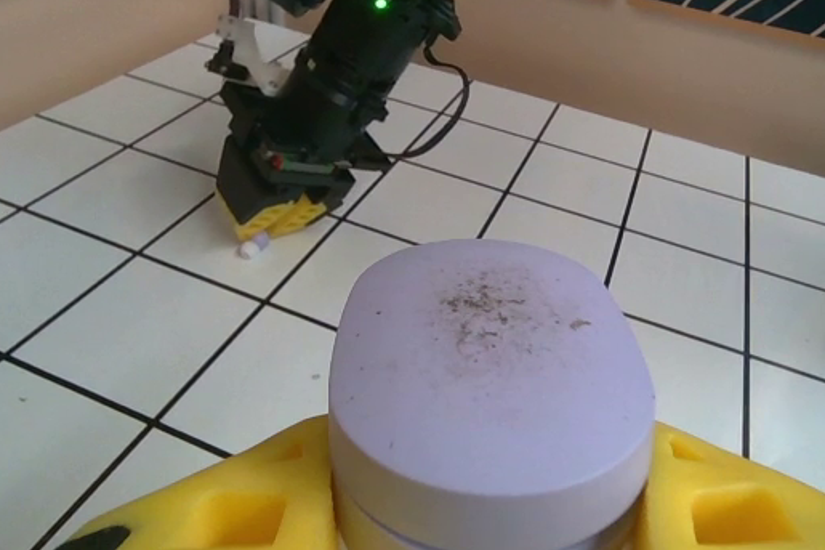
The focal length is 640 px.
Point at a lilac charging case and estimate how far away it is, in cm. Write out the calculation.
Position in the image: (492, 393)
Endpoints: (330, 425), (652, 425)
Span in the image = 652 - 330 = 322 px
Physical span: about 3.4 cm
Depth = focal length * physical span / span in the image = 640 * 3.4 / 322 = 6.8 cm
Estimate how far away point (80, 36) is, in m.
0.579
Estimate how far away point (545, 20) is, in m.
0.705
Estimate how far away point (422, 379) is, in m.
0.070
